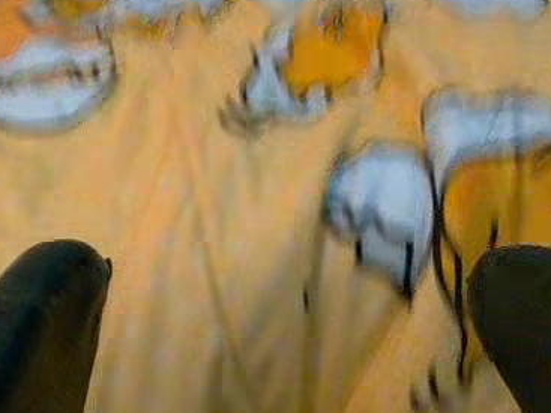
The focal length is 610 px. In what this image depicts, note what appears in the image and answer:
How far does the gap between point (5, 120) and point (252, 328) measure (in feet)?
1.010

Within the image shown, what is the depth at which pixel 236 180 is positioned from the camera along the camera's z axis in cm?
39.1

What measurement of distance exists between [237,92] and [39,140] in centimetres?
15.9

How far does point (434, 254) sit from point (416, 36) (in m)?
0.248

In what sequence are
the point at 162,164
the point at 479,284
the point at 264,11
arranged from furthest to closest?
the point at 264,11 → the point at 162,164 → the point at 479,284

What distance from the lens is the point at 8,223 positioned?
39.1cm

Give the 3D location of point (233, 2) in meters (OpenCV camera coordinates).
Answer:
(-0.048, -0.231, 0.692)

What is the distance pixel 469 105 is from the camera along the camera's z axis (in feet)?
1.448

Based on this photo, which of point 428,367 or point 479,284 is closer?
point 479,284

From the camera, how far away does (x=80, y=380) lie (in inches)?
3.49

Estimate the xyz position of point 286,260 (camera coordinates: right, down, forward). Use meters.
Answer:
(0.006, 0.032, 0.355)

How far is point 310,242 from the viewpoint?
0.361 meters

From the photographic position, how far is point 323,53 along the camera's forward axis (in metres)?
0.530

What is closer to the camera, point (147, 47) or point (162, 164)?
point (162, 164)

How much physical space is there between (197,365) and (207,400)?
2.1 centimetres

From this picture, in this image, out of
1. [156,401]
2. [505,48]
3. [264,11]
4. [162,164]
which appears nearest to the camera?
[156,401]

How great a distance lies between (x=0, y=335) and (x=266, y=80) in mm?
440

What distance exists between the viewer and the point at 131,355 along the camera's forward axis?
33.6 centimetres

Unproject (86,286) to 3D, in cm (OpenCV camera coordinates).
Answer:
(-2.9, 1.2, 9.2)

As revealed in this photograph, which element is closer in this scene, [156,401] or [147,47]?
[156,401]

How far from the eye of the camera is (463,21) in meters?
0.558

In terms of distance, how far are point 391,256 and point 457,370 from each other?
0.259 ft

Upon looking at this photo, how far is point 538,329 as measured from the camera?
0.281 ft
